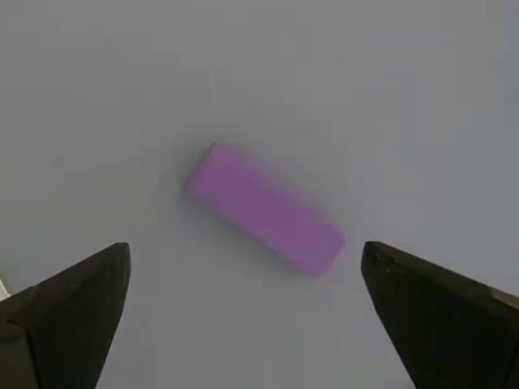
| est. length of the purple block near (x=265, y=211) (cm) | 7.4 |
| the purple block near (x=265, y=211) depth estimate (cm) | 15.4 |
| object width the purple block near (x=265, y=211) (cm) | 2.7 |
